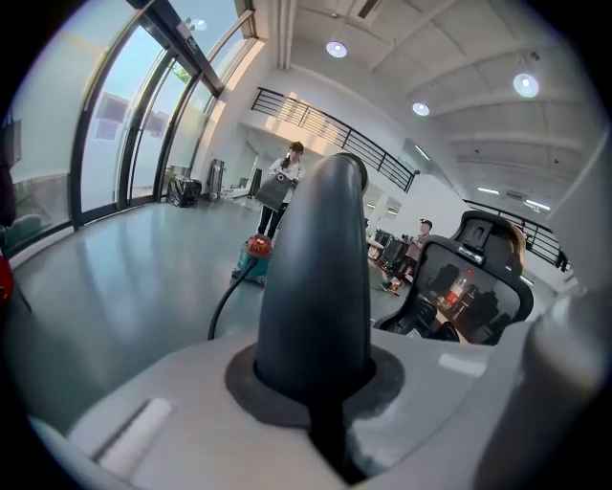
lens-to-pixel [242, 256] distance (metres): 1.26
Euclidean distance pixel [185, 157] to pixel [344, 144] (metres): 4.07
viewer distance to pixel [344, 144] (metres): 3.71
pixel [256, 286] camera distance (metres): 1.33
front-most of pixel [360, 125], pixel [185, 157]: pixel [185, 157]
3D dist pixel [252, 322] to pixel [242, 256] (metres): 0.59
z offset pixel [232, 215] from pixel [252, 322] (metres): 1.90
